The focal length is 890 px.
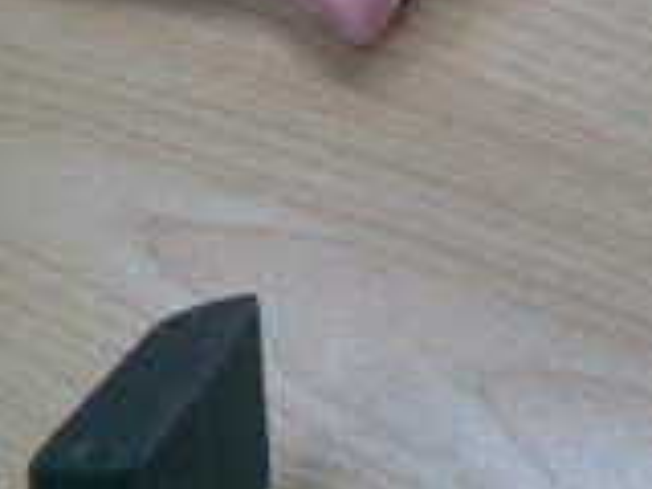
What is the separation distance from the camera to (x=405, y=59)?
15.0 centimetres

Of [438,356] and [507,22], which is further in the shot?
[507,22]

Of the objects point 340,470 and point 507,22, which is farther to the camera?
point 507,22

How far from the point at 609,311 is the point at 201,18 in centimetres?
9.2

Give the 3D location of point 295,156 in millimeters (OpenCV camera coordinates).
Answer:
(-4, -13, 141)

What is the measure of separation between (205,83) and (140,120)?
1.2 centimetres

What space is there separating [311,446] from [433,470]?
0.02 meters

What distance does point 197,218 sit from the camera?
0.450ft

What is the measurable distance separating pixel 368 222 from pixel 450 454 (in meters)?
0.04

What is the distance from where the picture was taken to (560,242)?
0.12 m

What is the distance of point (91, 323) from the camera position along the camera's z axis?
12.9 centimetres

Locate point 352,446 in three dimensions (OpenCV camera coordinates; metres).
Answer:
(0.003, 0.025, 0.110)

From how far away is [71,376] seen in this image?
12.4cm

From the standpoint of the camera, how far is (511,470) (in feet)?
0.34

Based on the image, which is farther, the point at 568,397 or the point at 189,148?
the point at 189,148

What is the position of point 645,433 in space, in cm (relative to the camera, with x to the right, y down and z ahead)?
(3.9, 2.3, 10.4)

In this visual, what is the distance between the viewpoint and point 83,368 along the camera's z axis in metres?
0.12

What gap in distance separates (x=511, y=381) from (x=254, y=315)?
0.123 feet

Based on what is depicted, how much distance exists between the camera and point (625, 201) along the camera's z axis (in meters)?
0.12

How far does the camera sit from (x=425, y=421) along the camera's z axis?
110mm
